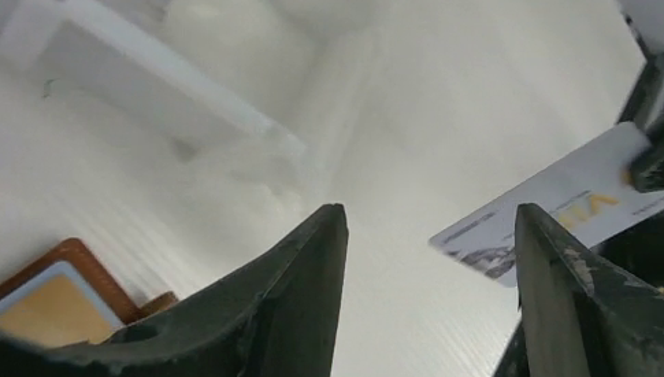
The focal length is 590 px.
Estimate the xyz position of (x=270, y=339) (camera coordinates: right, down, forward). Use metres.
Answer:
(-0.008, 0.020, 0.083)

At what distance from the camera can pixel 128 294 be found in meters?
0.285

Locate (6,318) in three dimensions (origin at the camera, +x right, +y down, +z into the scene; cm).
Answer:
(-11.9, 4.7, 24.8)

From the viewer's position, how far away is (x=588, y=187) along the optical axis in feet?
0.644

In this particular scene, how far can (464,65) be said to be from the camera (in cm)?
43.6

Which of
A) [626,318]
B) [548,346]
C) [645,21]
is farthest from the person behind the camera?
[645,21]

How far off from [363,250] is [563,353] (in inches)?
10.69

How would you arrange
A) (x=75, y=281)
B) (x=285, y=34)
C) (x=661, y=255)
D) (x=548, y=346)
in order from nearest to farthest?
(x=548, y=346) < (x=75, y=281) < (x=285, y=34) < (x=661, y=255)

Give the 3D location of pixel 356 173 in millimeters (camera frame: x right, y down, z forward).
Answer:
(16, -9, 365)

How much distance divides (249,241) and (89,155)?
86 millimetres

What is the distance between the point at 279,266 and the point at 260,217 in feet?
0.740

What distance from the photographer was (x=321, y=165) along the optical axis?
316 mm

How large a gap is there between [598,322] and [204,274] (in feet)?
0.828

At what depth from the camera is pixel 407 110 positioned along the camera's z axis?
39.6cm

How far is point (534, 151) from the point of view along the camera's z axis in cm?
47.2

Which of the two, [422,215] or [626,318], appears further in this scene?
[422,215]

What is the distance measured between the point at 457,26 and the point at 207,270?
0.261 m

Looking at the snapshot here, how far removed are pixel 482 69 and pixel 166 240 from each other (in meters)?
0.271

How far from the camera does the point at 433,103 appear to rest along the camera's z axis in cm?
41.0

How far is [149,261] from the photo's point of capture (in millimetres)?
292

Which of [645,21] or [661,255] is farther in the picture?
[645,21]

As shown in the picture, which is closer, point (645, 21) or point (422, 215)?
point (422, 215)

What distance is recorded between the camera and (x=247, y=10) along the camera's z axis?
33.5 centimetres
